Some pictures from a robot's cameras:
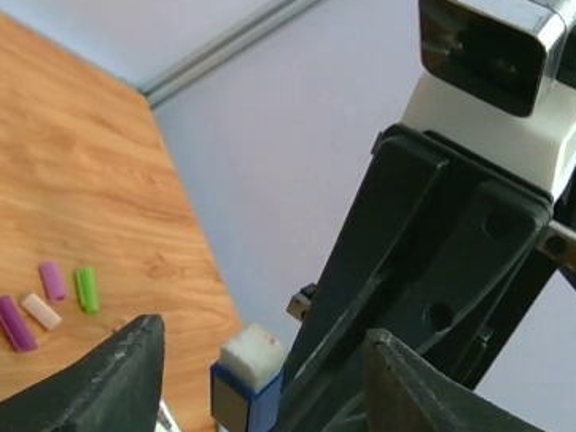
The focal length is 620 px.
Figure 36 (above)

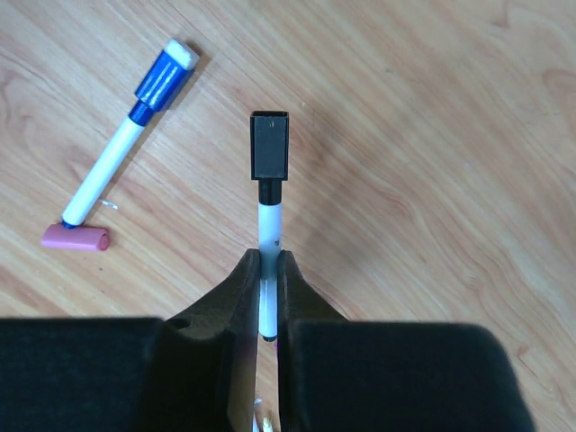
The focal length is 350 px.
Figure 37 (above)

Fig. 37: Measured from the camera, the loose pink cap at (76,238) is 17.9cm away.
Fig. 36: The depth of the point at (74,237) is 53.8cm.
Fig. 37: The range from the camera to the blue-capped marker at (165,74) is 14.4cm.
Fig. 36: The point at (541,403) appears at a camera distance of 72.8cm.
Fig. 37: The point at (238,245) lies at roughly 18.3cm from the camera.
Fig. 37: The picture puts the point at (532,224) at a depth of 16.7cm.
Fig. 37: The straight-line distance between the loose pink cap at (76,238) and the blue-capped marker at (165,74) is 9.8cm.
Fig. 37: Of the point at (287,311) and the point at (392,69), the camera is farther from the point at (392,69).
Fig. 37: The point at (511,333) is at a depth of 19.0cm.
